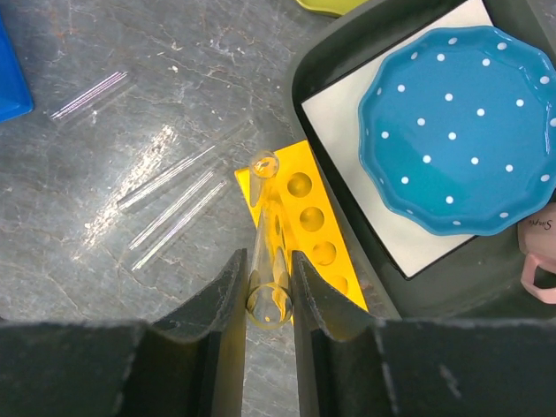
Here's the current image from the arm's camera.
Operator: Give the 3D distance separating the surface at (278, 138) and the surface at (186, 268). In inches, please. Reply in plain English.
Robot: Measured in 3D, the distance from the surface at (278, 138) to the surface at (186, 268) is 7.1 in.
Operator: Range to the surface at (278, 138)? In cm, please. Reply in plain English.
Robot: The range from the camera to the surface at (278, 138) is 38.8 cm.
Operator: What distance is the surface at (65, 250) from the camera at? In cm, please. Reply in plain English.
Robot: From the viewpoint of this photo, the surface at (65, 250) is 39.2 cm away.
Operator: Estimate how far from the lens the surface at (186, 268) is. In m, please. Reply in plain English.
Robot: In this image, the depth of the surface at (186, 268) is roughly 0.394 m.
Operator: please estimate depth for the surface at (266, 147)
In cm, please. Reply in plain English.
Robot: The estimated depth of the surface at (266, 147) from the camera is 38.8 cm.
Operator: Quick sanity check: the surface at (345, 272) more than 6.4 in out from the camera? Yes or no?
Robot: Yes
